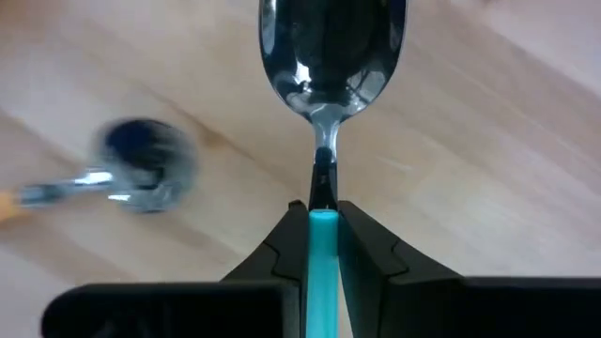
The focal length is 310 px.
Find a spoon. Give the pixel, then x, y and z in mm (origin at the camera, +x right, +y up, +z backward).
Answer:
(324, 84), at (9, 28, -104)

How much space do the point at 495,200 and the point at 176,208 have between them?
0.452ft

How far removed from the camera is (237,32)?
0.118 m

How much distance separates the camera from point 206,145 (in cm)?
13.2

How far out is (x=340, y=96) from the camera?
4.09 inches

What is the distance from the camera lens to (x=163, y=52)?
0.407ft

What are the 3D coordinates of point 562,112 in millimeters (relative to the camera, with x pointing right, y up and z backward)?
(97, 21, -111)

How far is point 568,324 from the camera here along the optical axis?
0.035 metres

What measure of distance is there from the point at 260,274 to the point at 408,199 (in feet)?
0.278

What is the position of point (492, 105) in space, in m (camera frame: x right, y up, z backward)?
(0.073, 0.024, -0.113)

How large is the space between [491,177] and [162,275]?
6.16 inches

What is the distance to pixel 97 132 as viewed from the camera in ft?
0.449

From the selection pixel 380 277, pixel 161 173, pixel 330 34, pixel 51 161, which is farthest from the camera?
pixel 51 161

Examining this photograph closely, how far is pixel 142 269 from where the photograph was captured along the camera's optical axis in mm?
153

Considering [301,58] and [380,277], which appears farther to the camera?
[301,58]

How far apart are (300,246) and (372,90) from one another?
60mm

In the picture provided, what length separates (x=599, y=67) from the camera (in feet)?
0.347

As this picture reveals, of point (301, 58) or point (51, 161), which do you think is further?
point (51, 161)
